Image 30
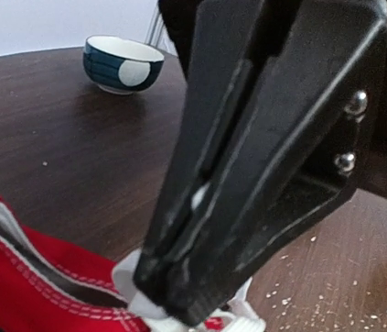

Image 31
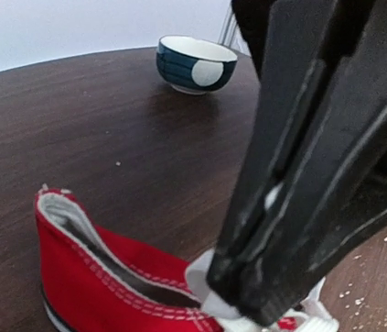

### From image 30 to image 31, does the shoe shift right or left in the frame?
Right

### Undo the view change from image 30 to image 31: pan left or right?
Right

